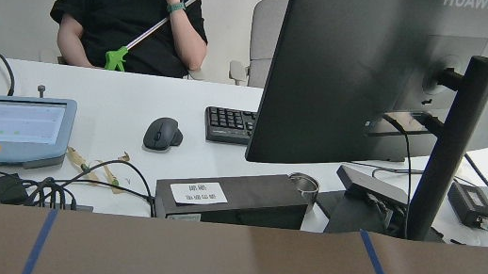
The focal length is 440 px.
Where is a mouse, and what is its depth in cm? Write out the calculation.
Location: (163, 134)
Edge pixels: (145, 134), (181, 134)
Size in the image = 181 - 145 = 36 px
Physical size ≈ 7.4 cm
Depth = focal length × physical size / size in the image = 440 × 7.4 / 36 = 90.4 cm
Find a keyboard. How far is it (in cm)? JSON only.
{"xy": [226, 125], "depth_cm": 96.6}
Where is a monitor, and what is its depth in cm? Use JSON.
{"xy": [379, 19], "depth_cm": 55.3}
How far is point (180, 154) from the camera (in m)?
0.871
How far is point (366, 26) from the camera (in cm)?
55.4
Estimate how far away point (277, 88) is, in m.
0.573
